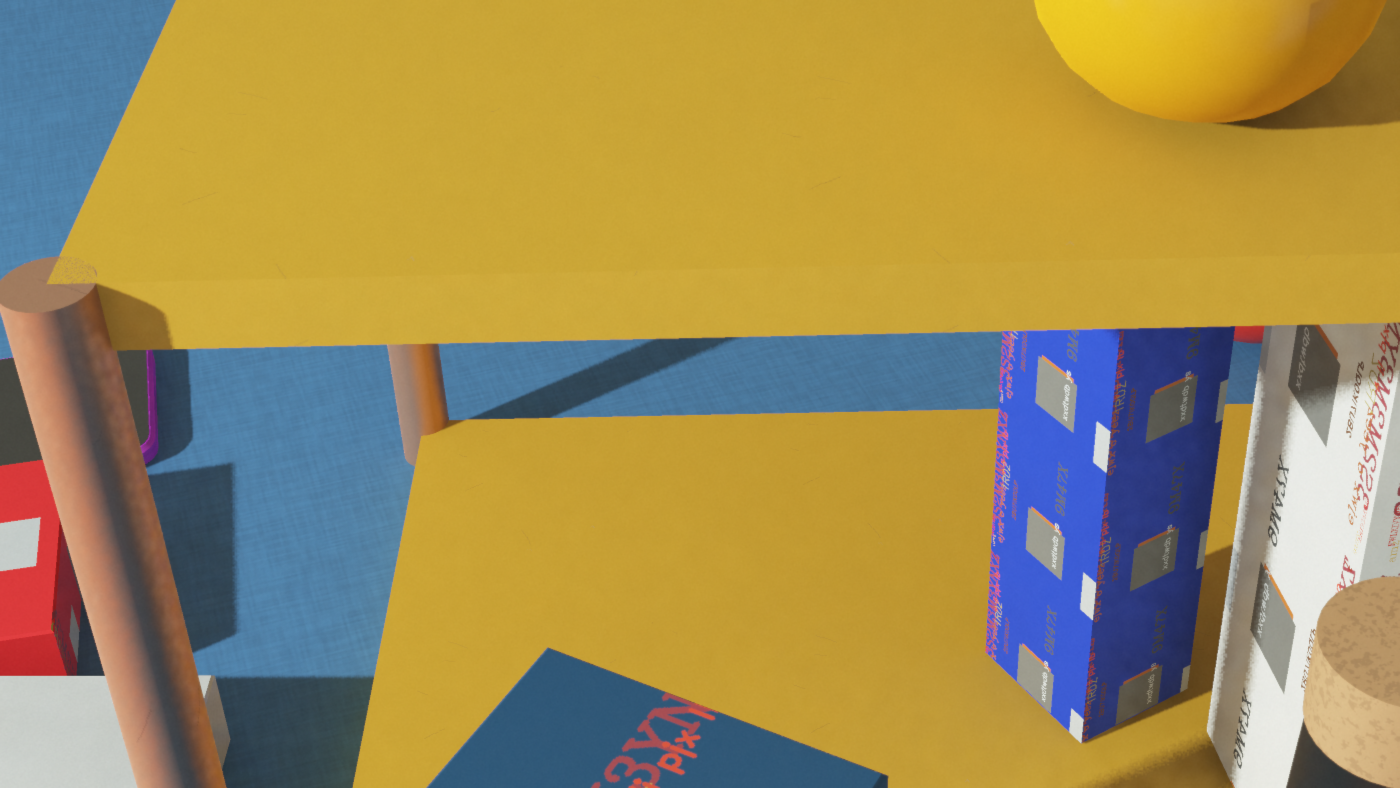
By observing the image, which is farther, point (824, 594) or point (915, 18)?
point (824, 594)

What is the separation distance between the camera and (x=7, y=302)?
36.3cm

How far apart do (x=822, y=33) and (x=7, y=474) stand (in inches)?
15.18

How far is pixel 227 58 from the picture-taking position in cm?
42.8

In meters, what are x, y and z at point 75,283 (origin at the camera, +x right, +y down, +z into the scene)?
(-0.105, -0.019, 0.367)

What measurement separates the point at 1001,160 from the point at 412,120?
0.359ft

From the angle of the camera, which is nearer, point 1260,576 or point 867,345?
point 1260,576

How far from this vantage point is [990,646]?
63.9 cm

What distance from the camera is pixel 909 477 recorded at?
2.330 ft

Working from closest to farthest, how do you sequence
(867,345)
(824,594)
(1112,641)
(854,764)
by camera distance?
(854,764), (1112,641), (824,594), (867,345)

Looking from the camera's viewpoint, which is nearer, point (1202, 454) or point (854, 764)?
point (854, 764)

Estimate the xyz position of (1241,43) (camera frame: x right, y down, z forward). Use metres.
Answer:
(0.090, -0.058, 0.360)

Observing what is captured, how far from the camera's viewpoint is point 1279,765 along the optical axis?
0.558m

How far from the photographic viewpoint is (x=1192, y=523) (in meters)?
0.586

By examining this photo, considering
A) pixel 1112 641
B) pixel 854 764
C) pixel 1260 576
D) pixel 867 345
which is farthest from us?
pixel 867 345

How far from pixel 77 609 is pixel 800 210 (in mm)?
393

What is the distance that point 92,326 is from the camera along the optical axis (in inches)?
14.45

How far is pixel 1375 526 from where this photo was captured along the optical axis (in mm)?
481

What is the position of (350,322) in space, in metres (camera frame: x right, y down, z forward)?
(-0.060, -0.012, 0.370)

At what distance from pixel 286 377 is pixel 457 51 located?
38.5 cm

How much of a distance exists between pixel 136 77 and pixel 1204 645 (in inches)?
22.30

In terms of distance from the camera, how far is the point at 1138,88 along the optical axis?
0.375 metres

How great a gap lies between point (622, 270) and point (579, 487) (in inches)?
13.97
